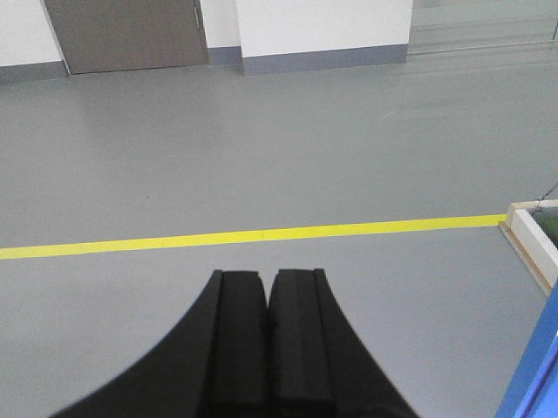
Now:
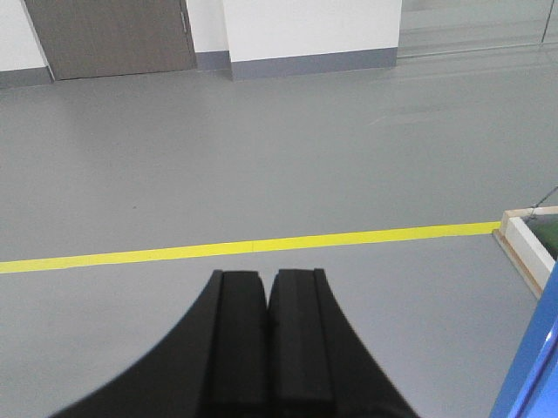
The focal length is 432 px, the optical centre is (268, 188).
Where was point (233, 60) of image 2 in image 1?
[244, 55]
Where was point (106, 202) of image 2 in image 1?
[120, 191]
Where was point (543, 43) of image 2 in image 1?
[554, 40]
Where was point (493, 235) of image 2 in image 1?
[499, 227]
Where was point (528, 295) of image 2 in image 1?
[535, 289]
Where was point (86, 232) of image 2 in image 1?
[100, 219]
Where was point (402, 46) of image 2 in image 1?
[413, 43]
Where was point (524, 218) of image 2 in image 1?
[530, 210]
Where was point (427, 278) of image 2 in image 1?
[433, 267]
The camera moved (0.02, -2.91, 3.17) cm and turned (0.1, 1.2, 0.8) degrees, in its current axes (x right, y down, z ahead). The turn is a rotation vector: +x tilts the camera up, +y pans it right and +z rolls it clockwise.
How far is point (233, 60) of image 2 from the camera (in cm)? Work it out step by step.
In image 1: (244, 55)
Lens distortion: small
With the camera's turn undone = (244, 55) rotated by (-0.1, -1.2, -0.8) degrees = (233, 56)
Disparity in y = 56 - 60 = -4 px, too small to triangulate
Depth ≈ 260.1 cm
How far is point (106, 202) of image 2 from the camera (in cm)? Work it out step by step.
In image 1: (120, 191)
Lens distortion: small
With the camera's turn undone = (120, 191) rotated by (-0.1, -1.2, -0.8) degrees = (110, 194)
Disparity in y = 194 - 202 = -8 px, too small to triangulate
Depth ≈ 175.2 cm
